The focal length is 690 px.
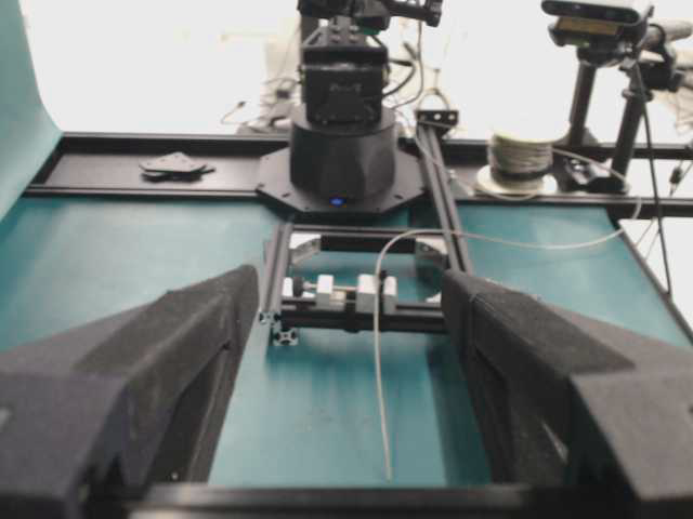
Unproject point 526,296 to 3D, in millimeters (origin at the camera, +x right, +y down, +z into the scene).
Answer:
(38, 8, 137)

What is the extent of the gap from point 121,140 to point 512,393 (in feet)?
2.84

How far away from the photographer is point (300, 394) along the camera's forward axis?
0.54 metres

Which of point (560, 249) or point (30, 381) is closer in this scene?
point (30, 381)

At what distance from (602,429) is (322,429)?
17.02 inches

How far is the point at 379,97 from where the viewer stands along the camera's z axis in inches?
29.25

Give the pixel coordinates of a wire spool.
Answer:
[520, 157]

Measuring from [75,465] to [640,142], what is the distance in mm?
954

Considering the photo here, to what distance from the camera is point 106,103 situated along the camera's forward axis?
42.16 inches

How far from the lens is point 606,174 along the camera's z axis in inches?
33.75

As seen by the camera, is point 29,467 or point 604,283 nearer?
point 29,467

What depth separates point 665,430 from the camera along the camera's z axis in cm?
8.9

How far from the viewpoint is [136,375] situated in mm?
92

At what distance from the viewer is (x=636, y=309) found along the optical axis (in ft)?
2.10

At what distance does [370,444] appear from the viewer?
493 millimetres

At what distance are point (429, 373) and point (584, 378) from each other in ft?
1.56

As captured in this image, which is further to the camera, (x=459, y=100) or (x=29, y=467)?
(x=459, y=100)

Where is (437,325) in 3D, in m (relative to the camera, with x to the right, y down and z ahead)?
(0.088, 0.061, 0.588)
